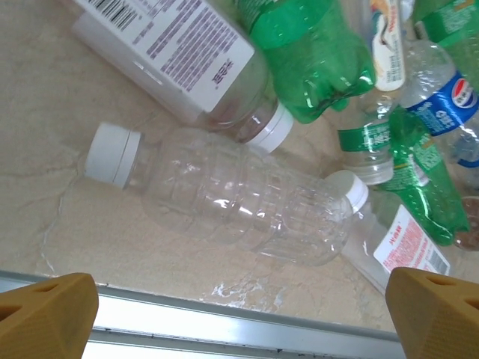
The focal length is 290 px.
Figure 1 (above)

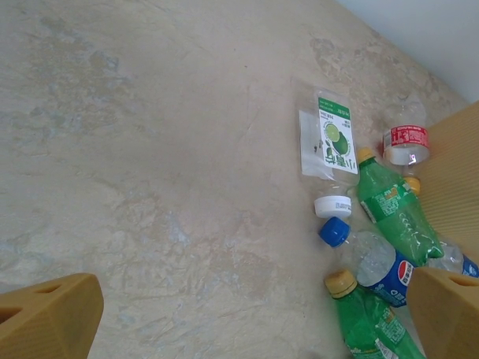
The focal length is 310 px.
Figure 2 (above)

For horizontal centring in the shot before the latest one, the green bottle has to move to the left.
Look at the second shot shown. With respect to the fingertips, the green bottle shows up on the right side of the frame.
